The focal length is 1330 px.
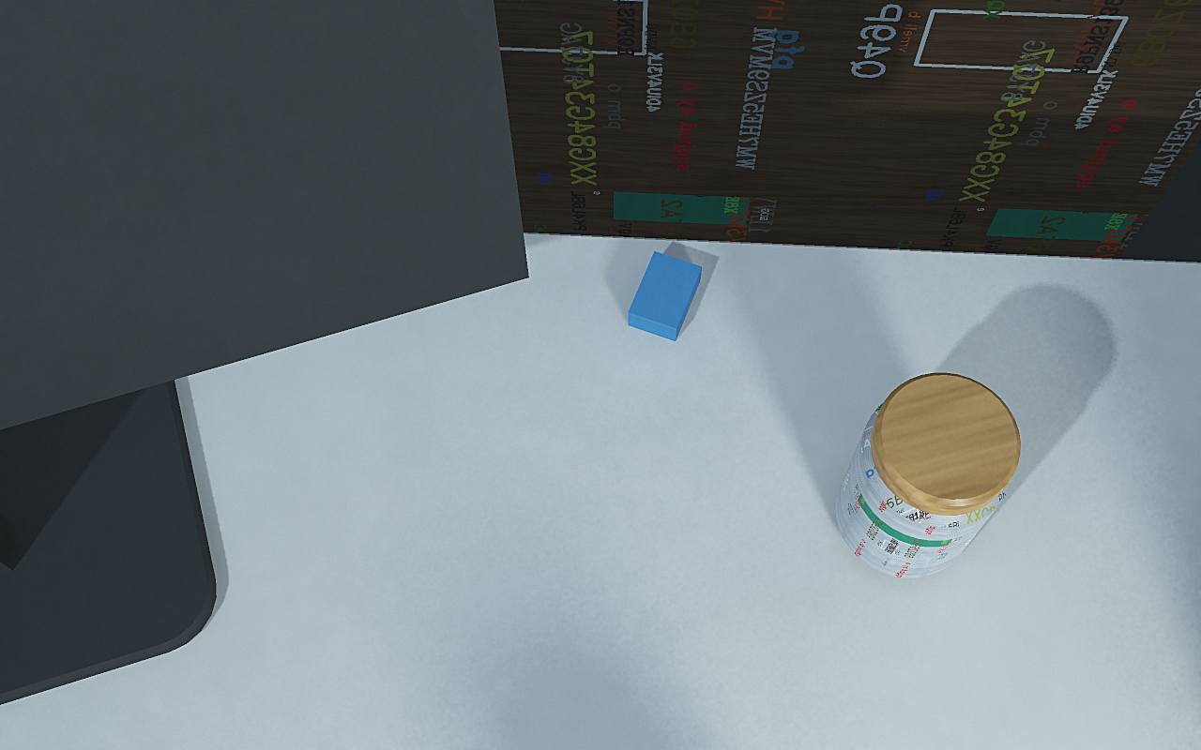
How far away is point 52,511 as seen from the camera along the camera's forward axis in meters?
0.596

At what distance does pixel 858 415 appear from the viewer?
2.039ft

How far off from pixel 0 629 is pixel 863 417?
394 millimetres

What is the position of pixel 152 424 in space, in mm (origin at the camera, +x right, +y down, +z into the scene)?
(-206, 23, 614)

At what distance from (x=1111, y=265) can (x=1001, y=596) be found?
181mm

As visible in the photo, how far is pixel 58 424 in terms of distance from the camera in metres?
0.614

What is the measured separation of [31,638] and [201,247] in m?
0.219

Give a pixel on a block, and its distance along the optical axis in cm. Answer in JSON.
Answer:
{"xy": [664, 295], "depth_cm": 63.4}

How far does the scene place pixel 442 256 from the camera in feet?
1.699

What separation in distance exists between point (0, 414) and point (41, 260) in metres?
0.106

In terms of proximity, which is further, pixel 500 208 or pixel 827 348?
pixel 827 348

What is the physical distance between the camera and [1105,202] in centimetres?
116.7

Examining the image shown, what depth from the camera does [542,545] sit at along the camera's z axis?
59.7 cm

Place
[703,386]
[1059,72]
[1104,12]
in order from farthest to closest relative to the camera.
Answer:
[1059,72], [1104,12], [703,386]

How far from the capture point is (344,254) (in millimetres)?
495

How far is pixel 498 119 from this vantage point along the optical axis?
0.451 metres

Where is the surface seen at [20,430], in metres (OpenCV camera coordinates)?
(-0.267, 0.026, 0.613)
